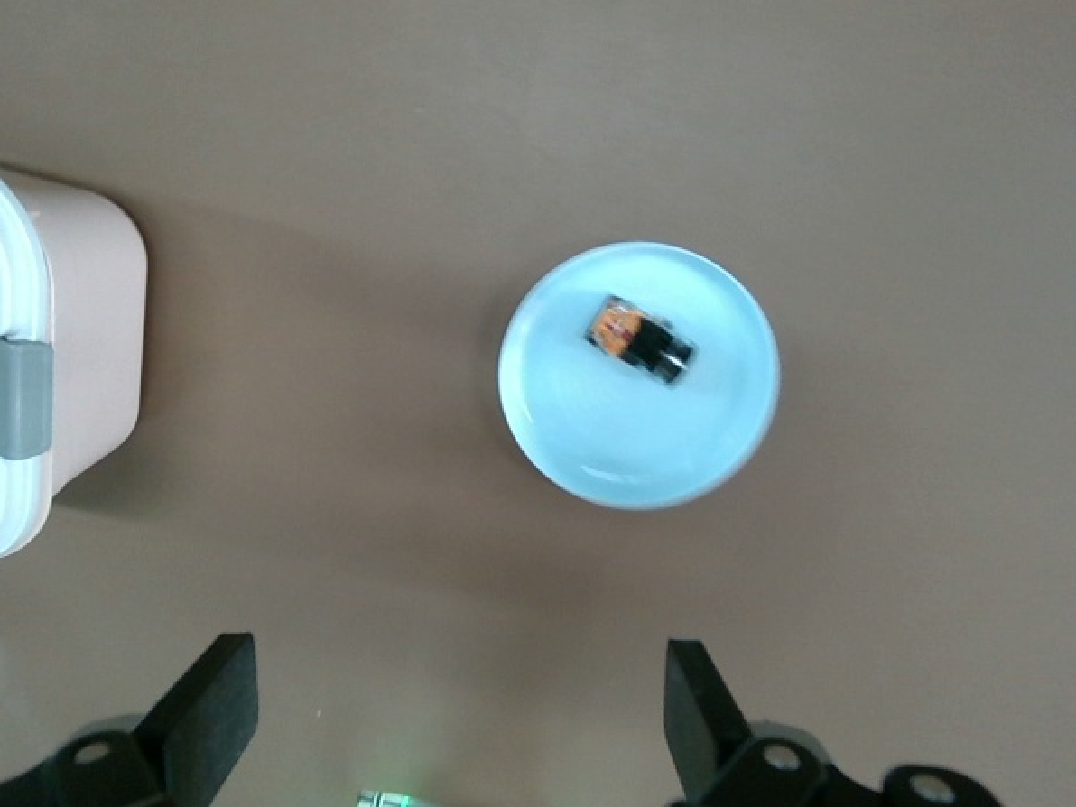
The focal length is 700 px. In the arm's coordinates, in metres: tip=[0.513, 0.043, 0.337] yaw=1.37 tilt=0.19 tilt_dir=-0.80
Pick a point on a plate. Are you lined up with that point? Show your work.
Plate: pixel (623, 439)
Going straight down, the gripper lands at: (544, 357)
Gap right in the picture ≈ 0.056 m
Gap up in the picture ≈ -0.061 m
Picture right, in the arm's axes = (cos(yaw), sin(yaw)) = (cos(1.37), sin(1.37)) = (0.199, 0.980)
Picture up, in the arm's axes = (-sin(yaw), cos(yaw)) = (-0.980, 0.199)
Move = gap right · picture right + gap up · picture up = 0.056 · (0.199, 0.980) + (-0.061) · (-0.980, 0.199) = (0.071, 0.043) m
Target = tip + move = (0.513, 0.043) + (0.071, 0.043) = (0.584, 0.086) m
Length of the move = √(0.071² + 0.043²) = 0.083 m
Lined up (within 0.02 m)? 0.083 ≥ 0.02, so no
